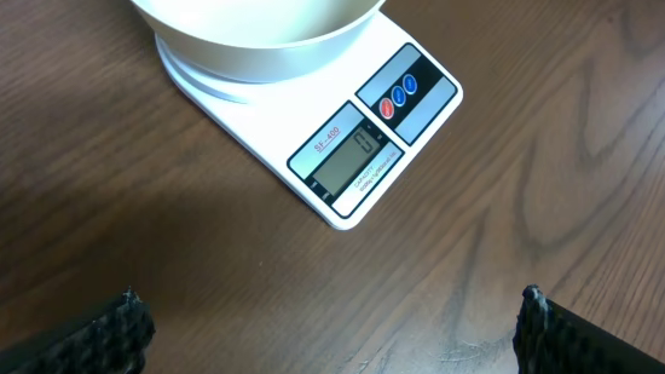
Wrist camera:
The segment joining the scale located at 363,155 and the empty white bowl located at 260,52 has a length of 107 mm.
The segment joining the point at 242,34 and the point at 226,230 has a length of 131 mm.
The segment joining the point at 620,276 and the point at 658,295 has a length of 31 mm.
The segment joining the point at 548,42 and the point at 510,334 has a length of 257 mm.
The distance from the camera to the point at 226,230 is 260 mm.
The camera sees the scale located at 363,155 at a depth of 272 mm.
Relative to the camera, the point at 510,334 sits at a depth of 264 mm.
